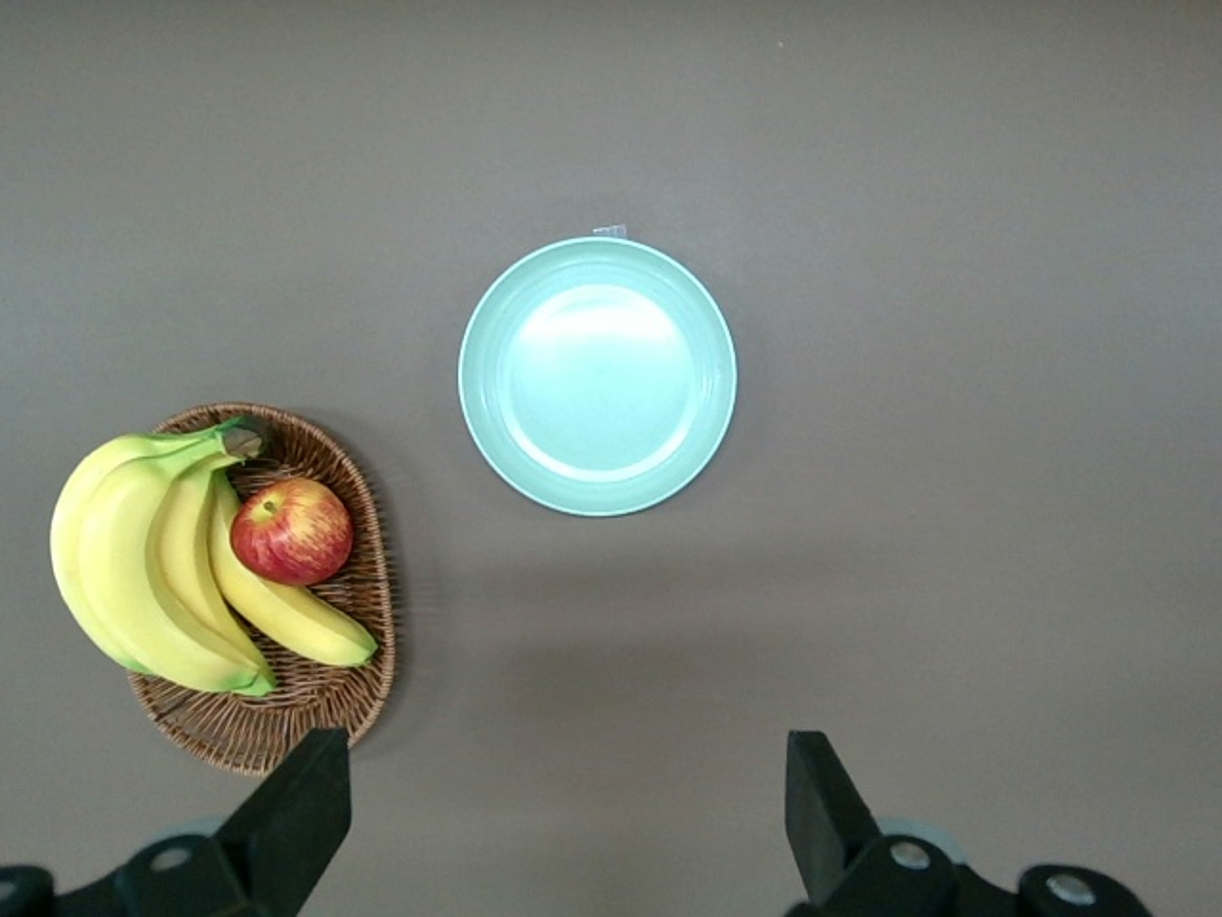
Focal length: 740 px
**Is the arm more likely to bump nearby things while moving the red-yellow apple than while moving the mint-green plate @ (598,377)?
A. no B. yes**
A. no

**Were the brown wicker basket @ (373,556) exchanged with an item placed at the very middle of the picture, in which direction, right or left, would the brown wicker basket @ (373,556) be carried?
A. right B. left**
A. right

**Could a hand that only just wraps around the red-yellow apple manage to wrap around the mint-green plate @ (598,377)?
A. no B. yes**
A. no

